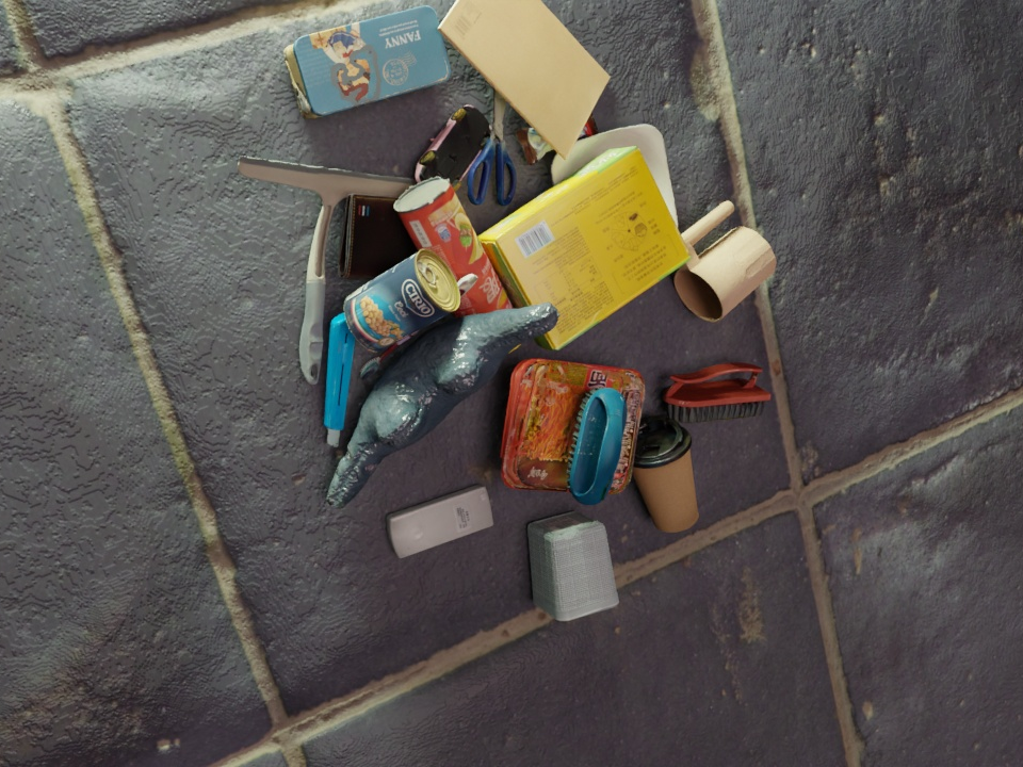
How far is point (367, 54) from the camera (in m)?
1.05
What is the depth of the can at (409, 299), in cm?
108.2
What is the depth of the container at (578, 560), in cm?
125.7
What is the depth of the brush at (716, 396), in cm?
130.5
